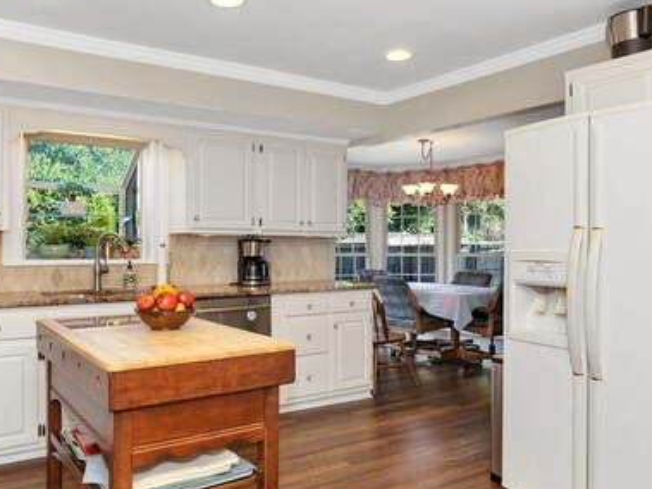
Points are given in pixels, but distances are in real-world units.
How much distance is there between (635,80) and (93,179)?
3448 mm

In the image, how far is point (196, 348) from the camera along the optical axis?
1.93 meters

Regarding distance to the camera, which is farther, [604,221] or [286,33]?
[286,33]

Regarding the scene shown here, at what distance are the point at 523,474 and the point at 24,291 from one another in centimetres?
312

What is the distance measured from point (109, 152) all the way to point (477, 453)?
10.8 ft

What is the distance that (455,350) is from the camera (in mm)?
6395

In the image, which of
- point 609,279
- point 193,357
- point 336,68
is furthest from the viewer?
point 336,68

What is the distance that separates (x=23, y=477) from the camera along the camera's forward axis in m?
2.96

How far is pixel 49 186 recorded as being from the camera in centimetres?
393

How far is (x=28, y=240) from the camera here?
3.79m

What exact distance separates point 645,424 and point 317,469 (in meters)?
1.67

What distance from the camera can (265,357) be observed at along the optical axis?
2.00 meters

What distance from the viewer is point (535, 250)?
2730 mm

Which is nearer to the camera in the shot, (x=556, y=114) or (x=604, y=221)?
(x=604, y=221)

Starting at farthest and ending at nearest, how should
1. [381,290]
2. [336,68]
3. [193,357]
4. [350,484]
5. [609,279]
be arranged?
1. [381,290]
2. [336,68]
3. [350,484]
4. [609,279]
5. [193,357]

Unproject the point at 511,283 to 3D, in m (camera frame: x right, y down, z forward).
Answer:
(0.85, 0.18, 2.84)

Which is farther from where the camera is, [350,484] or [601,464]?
[350,484]

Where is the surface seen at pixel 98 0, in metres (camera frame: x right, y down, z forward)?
(-1.16, -1.25, 2.83)

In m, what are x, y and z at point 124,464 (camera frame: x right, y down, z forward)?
(-0.62, 0.68, 1.72)

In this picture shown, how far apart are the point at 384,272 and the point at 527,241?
17.7 feet

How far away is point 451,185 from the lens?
729 centimetres

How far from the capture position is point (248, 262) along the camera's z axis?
466 cm

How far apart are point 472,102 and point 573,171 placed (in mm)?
1820
